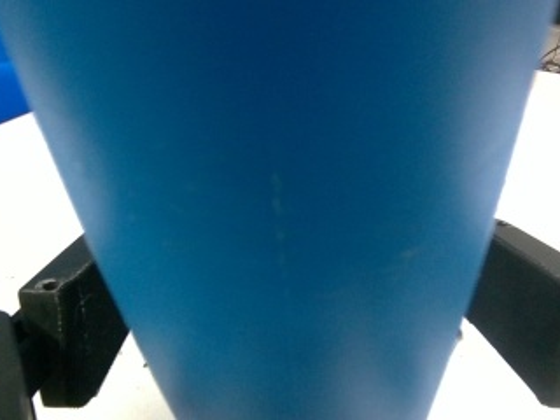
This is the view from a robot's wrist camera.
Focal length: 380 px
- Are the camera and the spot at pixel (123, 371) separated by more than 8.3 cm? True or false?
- True
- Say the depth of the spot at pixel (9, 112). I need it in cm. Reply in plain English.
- In camera coordinates, the spot at pixel (9, 112) has a depth of 32.1 cm.
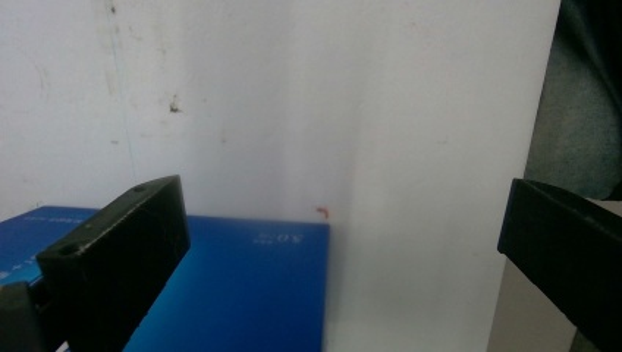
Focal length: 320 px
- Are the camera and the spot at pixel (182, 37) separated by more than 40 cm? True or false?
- False
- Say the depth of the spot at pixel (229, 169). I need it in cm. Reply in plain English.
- In camera coordinates, the spot at pixel (229, 169) has a depth of 24.7 cm.
